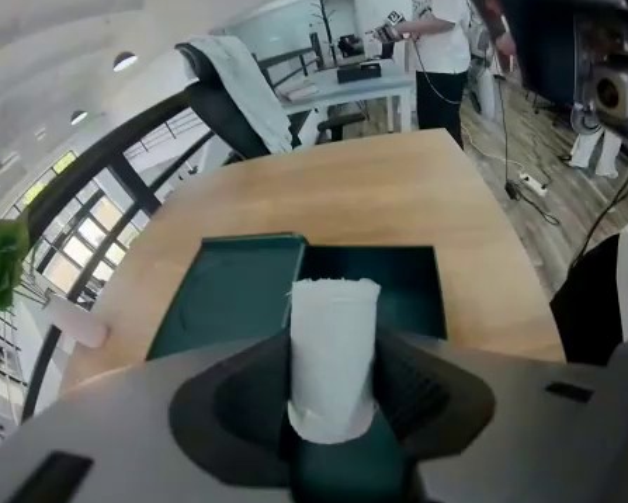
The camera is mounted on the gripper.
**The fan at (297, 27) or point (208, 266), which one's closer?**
I don't see any fan in this image.

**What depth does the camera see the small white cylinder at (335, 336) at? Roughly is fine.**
Along the camera's viewing axis, the small white cylinder at (335, 336) is 8 centimeters out.

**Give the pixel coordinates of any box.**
(419, 284)

